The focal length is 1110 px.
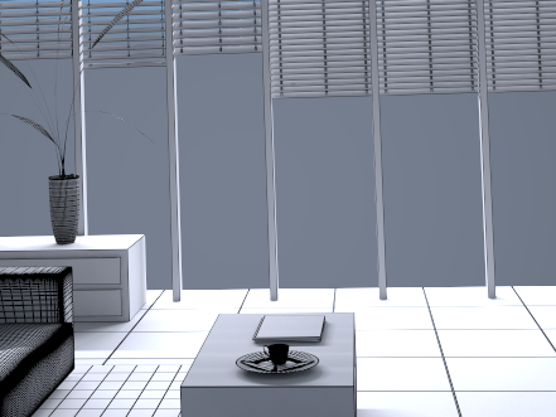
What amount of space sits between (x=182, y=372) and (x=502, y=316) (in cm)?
214

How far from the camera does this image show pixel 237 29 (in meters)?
7.56

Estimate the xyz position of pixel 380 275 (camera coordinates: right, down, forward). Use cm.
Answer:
(67, 43, 758)

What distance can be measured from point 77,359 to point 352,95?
8.47 feet

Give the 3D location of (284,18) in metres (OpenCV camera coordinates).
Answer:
(0.05, -1.29, 7.51)

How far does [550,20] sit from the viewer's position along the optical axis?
7.40 metres

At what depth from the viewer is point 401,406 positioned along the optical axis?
5.34 metres

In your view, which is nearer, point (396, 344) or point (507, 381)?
point (507, 381)

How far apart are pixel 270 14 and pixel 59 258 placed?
7.01 ft

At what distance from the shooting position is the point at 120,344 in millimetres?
6578

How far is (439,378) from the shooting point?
18.9 feet

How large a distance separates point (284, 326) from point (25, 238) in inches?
120

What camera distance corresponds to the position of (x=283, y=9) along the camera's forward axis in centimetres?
749

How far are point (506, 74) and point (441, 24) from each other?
0.54 metres

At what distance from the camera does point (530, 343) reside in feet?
21.0

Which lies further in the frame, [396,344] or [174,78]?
[174,78]

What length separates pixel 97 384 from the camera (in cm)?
578

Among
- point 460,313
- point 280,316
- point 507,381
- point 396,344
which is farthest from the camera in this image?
point 460,313

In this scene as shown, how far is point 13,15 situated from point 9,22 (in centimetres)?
6

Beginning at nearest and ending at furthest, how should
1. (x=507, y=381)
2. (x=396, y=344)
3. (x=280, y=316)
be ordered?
1. (x=280, y=316)
2. (x=507, y=381)
3. (x=396, y=344)

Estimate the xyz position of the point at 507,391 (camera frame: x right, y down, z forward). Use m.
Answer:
(1.08, 0.84, 5.53)

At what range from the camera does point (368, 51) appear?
7.50 m

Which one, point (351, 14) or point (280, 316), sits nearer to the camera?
point (280, 316)
